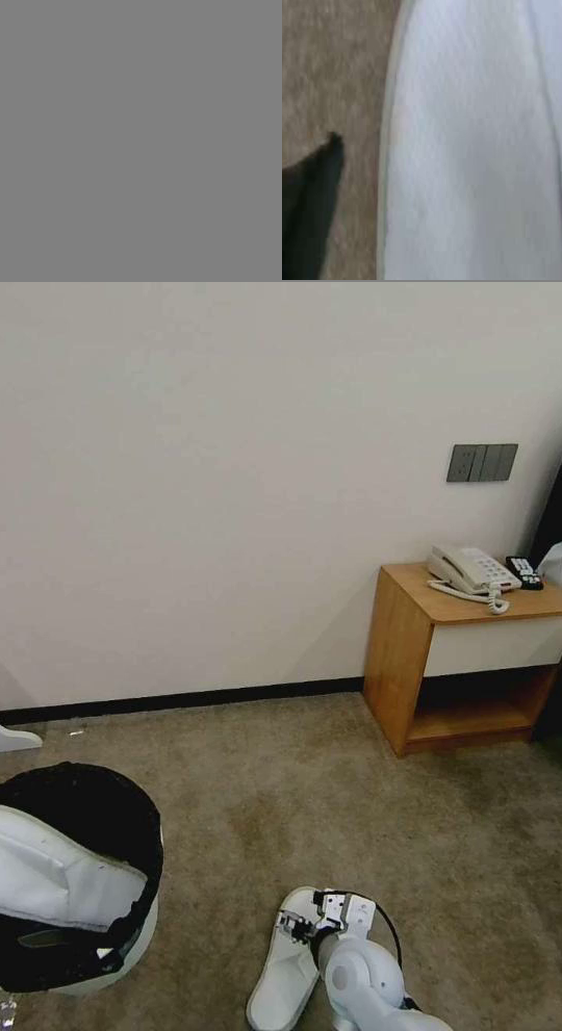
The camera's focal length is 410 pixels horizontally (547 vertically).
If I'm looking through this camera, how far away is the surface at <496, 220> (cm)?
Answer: 13.6 cm
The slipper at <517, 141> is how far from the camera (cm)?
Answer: 13.6 cm
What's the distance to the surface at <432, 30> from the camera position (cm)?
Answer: 16.2 cm
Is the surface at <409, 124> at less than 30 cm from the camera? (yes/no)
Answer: yes
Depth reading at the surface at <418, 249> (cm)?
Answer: 15.2 cm
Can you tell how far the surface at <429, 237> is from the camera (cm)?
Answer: 15.0 cm
